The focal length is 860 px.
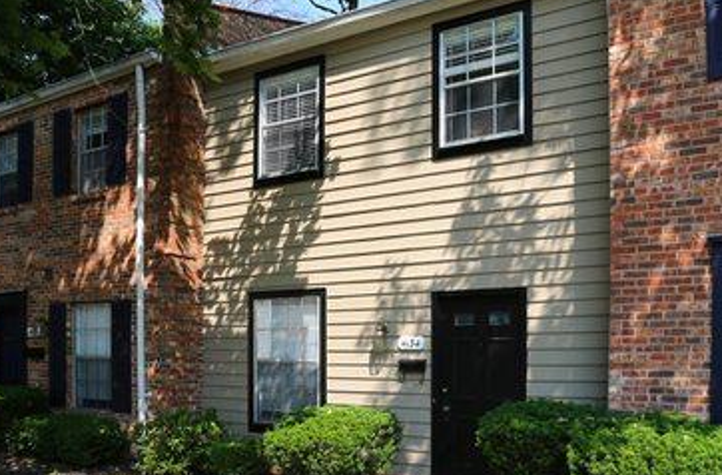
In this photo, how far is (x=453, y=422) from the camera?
30.1ft

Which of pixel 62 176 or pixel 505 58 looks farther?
pixel 62 176

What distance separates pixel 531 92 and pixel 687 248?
2436 mm

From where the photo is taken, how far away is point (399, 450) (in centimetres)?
955

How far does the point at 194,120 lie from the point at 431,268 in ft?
15.3

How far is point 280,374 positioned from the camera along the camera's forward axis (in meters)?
11.1

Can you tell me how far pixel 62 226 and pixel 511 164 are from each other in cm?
804

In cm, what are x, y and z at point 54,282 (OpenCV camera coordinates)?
(-482, 70, 1390)

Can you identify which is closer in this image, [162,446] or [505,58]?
[505,58]

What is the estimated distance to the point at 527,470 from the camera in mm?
7344

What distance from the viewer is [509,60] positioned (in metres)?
8.99

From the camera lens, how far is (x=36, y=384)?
14276 mm

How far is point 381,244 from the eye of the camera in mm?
10049

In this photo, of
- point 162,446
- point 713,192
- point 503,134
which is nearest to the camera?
point 713,192

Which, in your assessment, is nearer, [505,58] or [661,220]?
[661,220]

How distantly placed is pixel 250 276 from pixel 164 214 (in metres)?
1.55

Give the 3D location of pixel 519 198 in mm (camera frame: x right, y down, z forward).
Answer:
(1637, -402, 8763)

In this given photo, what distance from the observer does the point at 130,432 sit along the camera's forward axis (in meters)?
12.3

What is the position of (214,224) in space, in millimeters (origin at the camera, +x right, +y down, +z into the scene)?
(-2045, -186, 12172)

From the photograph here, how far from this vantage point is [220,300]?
12.0m

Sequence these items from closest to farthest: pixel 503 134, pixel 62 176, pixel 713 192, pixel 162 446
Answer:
1. pixel 713 192
2. pixel 503 134
3. pixel 162 446
4. pixel 62 176

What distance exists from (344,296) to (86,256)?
4.92 m

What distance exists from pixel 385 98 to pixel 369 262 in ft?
6.38
